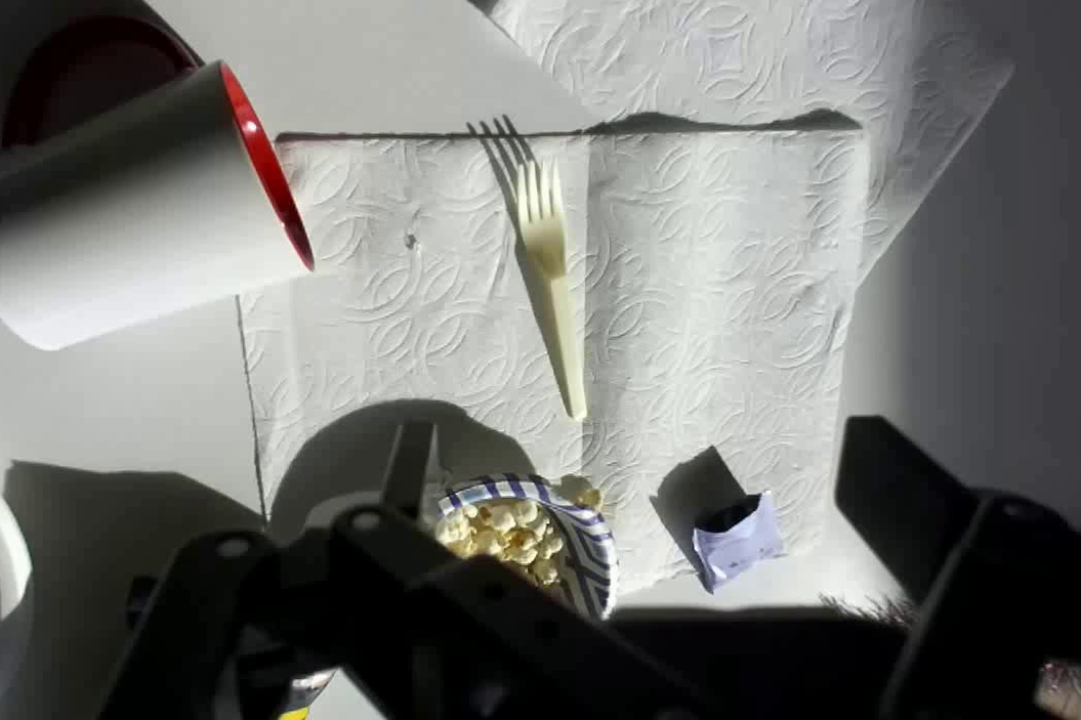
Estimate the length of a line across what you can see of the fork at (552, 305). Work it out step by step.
Actual size ≈ 14.2 cm
Edge pixels: (534, 161), (565, 409)
Apparent size = √((565 - 534)² + (409 - 161)²) = 250 px
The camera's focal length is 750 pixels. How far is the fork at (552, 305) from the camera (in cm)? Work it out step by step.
Depth = focal length × actual size / apparent size = 750 × 14.2 / 250 = 42.6 cm
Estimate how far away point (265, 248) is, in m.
0.284
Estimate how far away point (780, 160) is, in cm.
42.8
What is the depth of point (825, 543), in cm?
52.7
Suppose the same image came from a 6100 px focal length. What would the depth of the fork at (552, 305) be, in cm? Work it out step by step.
Depth = focal length × actual size / apparent size = 6100 × 14.2 / 250 = 346.5 cm
